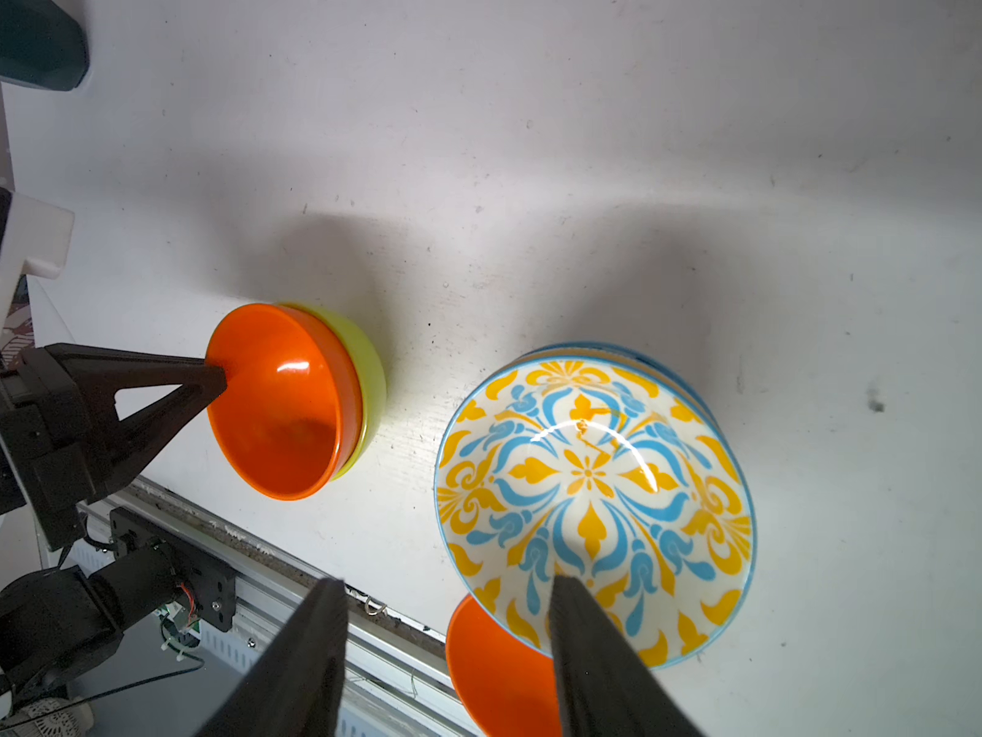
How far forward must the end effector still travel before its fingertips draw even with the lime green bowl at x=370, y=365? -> 170 millimetres
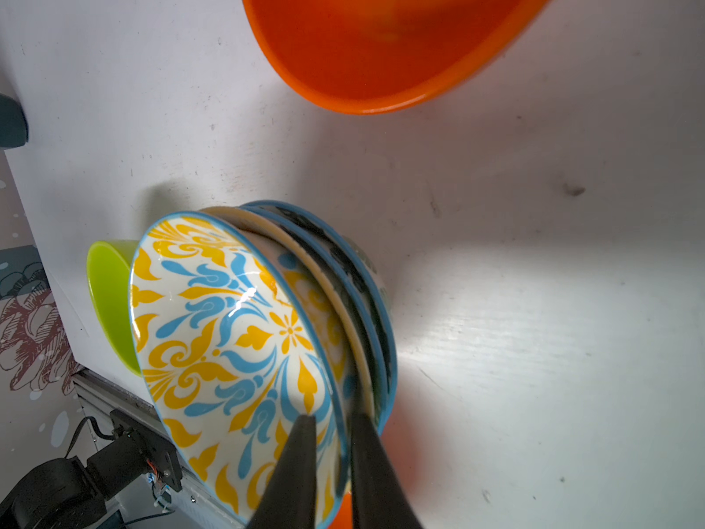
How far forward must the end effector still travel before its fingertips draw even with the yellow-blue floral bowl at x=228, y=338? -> 66 millimetres
